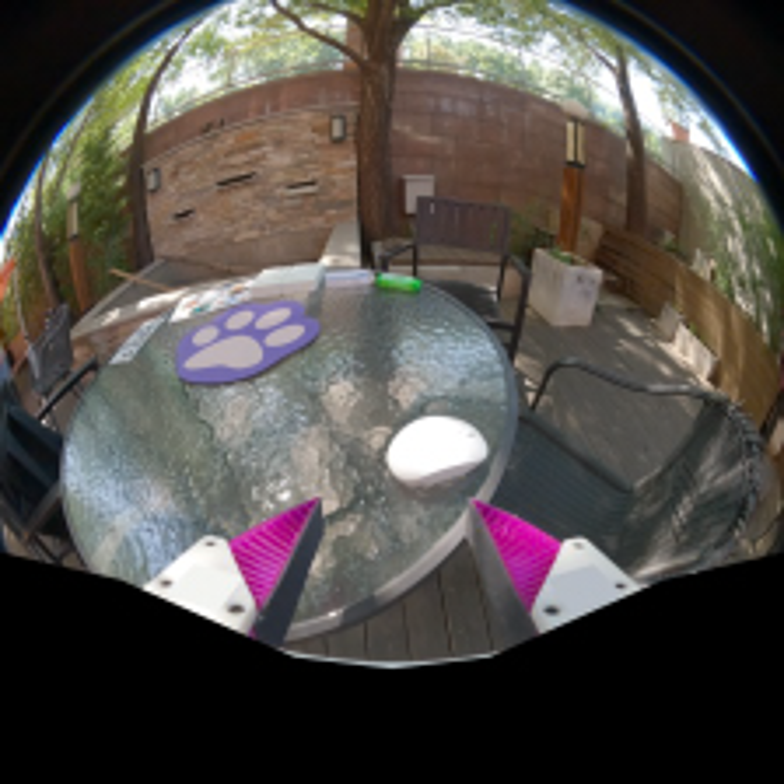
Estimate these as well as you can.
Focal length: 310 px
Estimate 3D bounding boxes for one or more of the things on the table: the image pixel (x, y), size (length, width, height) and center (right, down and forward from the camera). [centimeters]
1. white computer mouse: [432, 449]; [8.1, 6.3, 3.3]; [4.0, 6.0, 27.8] cm

